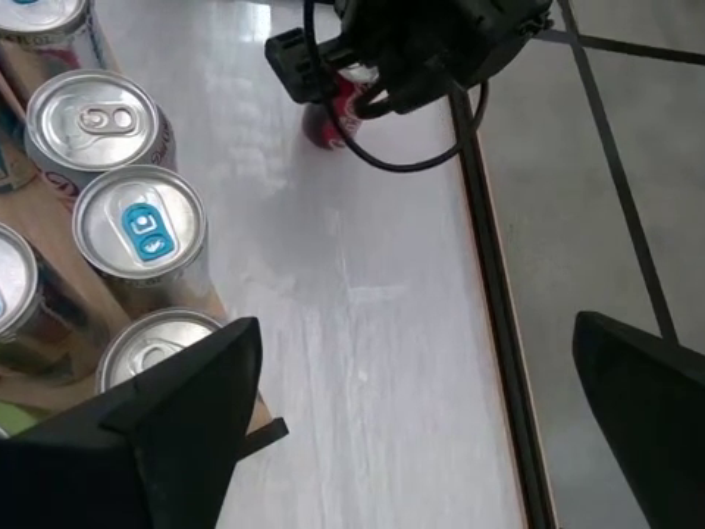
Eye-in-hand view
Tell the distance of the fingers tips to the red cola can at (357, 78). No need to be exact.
33 centimeters
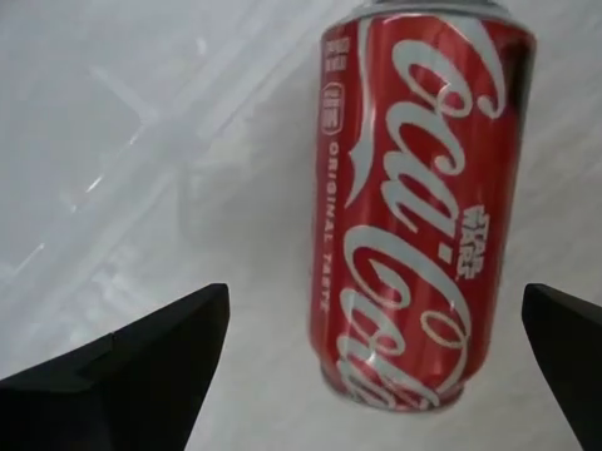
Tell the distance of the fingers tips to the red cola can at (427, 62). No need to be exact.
6 centimeters
